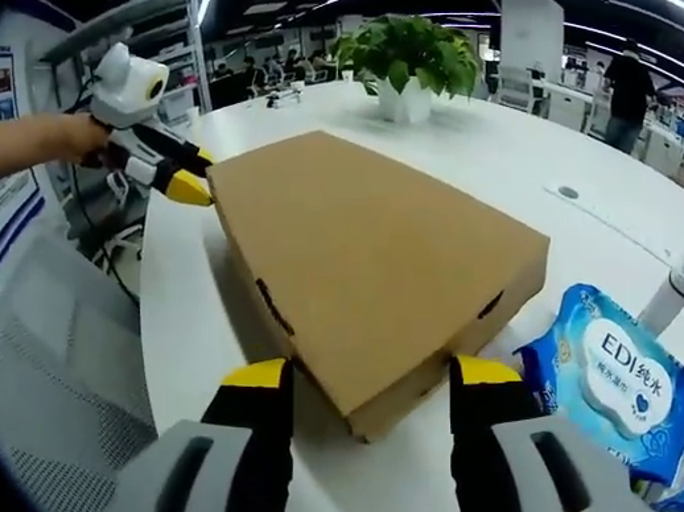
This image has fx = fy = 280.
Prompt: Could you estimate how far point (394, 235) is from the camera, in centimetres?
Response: 14.7 centimetres.

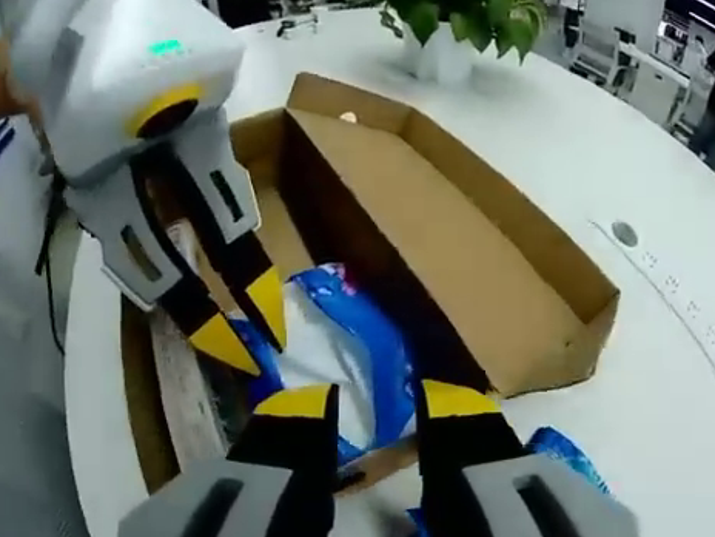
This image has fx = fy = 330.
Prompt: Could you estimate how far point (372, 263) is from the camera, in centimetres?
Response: 19.3 centimetres.

